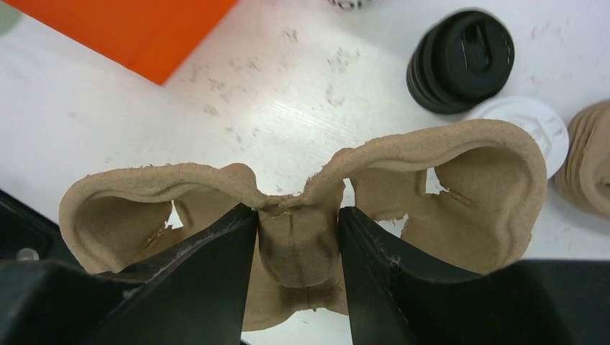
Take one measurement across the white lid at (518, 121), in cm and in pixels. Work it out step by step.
Physical span ≈ 8.0 cm
Endpoints: (487, 100), (566, 155)
Apparent span = sqrt((566 - 487)^2 + (155 - 100)^2) = 96 px
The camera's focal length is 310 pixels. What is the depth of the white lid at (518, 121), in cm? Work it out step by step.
Distance = focal length * physical span / apparent span = 310 * 8.0 / 96 = 25.8 cm
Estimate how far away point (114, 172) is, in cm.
12.5
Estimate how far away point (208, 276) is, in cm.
7.8
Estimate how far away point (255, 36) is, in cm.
38.5
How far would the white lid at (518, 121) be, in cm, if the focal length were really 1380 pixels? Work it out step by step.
Distance = focal length * physical span / apparent span = 1380 * 8.0 / 96 = 115.0 cm
